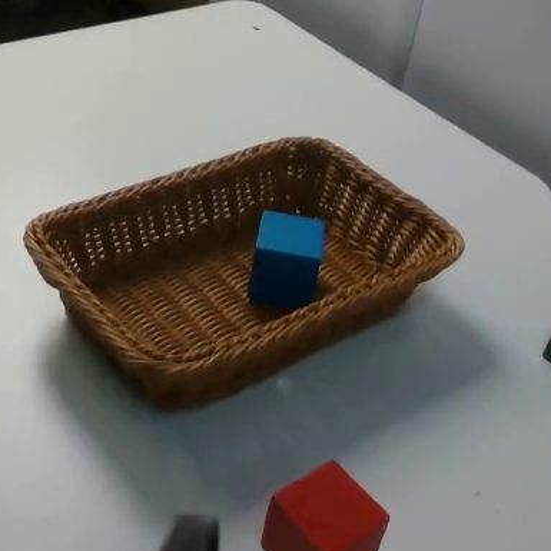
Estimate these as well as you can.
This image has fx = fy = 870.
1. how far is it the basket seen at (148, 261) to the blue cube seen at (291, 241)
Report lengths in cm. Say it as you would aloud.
twelve centimetres
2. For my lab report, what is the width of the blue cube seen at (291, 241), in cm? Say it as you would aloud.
five centimetres
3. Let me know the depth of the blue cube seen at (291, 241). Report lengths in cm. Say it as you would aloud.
sixty-five centimetres
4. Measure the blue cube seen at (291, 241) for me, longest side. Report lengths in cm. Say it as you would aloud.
seven centimetres
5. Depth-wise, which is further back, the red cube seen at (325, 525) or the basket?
the basket
